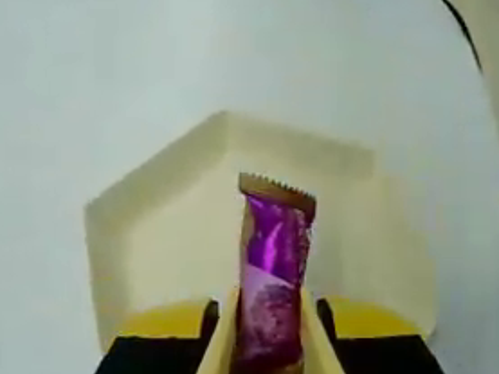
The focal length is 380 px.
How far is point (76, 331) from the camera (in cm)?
19.3
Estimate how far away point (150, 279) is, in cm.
21.6
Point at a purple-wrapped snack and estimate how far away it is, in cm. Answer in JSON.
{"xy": [280, 214], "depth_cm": 14.3}
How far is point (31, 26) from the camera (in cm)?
34.3
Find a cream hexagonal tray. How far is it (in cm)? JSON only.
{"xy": [164, 225], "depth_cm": 23.7}
